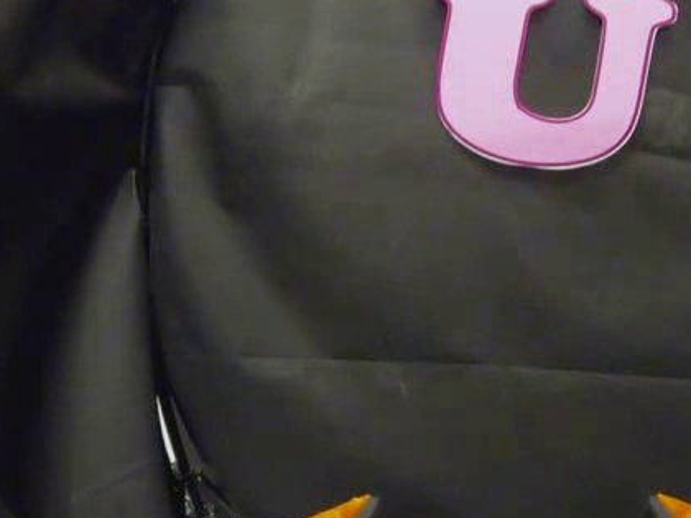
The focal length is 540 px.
the spot at pixel <204, 201> depth from viewpoint (m) = 0.585
the spot at pixel <255, 140> distance from viewpoint (m) = 0.572
the spot at pixel <277, 5> camera depth (m) = 0.539
the spot at pixel <352, 30> distance from viewpoint (m) = 0.541
camera range to the spot at pixel <489, 216> (m) = 0.574
sensor-to-spot at pixel <665, 137> distance (m) = 0.517
